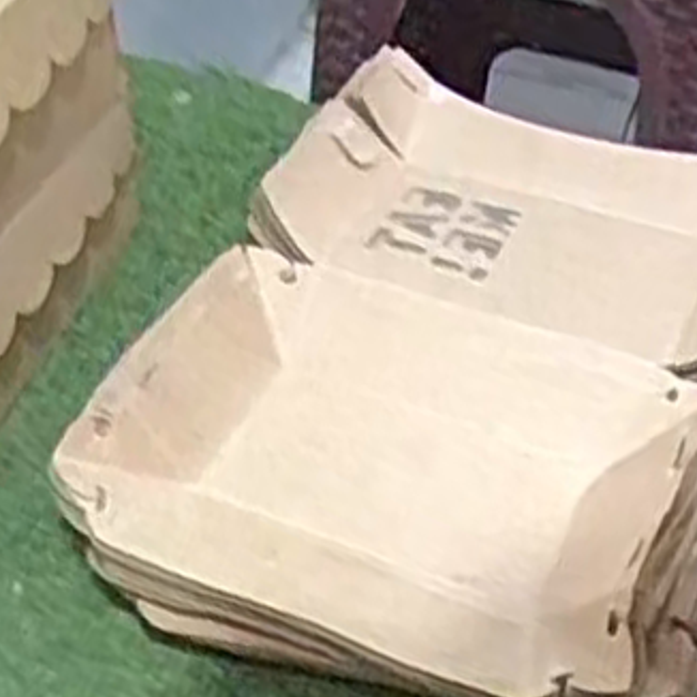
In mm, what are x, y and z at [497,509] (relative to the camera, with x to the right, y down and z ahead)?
(50, 55, 483)

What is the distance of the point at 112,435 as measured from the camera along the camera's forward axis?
0.462 m

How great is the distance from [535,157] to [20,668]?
300 millimetres

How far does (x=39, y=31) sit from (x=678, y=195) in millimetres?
273

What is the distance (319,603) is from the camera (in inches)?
17.04

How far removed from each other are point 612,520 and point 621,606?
5.1 centimetres

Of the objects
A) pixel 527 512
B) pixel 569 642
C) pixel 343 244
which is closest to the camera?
pixel 569 642

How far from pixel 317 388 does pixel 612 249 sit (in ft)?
0.475

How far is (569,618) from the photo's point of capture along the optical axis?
0.428 metres

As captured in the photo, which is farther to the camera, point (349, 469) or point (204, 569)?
point (349, 469)

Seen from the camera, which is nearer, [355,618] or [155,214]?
[355,618]

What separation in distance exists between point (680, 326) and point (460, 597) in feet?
0.493

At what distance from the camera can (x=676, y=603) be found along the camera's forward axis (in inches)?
17.06

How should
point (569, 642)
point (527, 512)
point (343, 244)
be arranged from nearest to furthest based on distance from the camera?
point (569, 642) → point (527, 512) → point (343, 244)

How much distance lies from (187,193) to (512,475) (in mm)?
224

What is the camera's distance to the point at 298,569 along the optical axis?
44.8 centimetres

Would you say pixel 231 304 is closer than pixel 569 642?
No

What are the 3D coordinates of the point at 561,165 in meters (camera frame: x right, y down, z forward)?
(0.092, -0.079, 0.617)

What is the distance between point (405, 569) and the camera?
460 millimetres

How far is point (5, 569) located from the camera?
504 millimetres

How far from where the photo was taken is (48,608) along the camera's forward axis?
49.3cm

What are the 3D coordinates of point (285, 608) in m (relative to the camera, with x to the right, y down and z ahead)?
(-0.019, 0.077, 0.429)

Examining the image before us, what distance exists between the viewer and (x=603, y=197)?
60.7 centimetres
